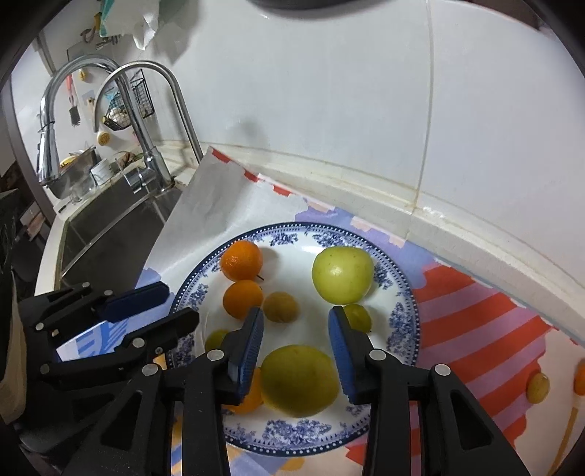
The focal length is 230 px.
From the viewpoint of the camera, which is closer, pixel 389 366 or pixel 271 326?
pixel 389 366

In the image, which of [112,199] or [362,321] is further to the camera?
[112,199]

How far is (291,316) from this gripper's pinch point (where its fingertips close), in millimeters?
52

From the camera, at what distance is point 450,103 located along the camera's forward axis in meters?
0.112

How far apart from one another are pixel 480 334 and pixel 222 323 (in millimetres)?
234

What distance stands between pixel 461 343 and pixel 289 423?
0.151m

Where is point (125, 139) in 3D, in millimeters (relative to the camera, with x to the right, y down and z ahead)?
(-735, -486, 674)

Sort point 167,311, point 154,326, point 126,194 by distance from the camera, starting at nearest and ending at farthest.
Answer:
point 154,326 → point 167,311 → point 126,194

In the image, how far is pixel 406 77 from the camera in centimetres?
12.1

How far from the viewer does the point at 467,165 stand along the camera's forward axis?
0.135 m

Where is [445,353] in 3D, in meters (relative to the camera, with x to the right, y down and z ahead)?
(0.122, 0.083, 0.140)

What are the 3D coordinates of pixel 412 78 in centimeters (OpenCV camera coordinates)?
(9.1, -13.4, 11.9)

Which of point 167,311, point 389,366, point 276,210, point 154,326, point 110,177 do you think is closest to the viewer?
point 389,366

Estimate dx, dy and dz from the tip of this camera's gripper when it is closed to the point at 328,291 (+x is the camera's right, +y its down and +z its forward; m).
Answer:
(0.024, -0.007, 0.037)

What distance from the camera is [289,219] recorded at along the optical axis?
25.8 centimetres

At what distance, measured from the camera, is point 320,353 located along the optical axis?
12.9 centimetres

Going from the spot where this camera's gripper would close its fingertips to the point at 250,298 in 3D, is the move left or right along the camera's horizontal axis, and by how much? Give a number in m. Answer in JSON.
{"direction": "left", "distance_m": 0.038}

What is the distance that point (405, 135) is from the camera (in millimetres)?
160

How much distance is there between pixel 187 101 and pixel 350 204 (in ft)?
1.239

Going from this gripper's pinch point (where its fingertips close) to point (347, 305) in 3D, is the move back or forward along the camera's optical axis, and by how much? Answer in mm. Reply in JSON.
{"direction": "forward", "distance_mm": 35}

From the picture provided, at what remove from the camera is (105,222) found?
42.5cm

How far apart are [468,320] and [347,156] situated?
0.662ft

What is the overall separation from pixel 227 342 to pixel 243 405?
0.243ft

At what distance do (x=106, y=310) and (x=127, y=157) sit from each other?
93.7 cm

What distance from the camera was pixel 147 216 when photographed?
39.5 centimetres

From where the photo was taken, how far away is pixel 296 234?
240mm

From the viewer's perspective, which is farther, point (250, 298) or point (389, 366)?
point (250, 298)
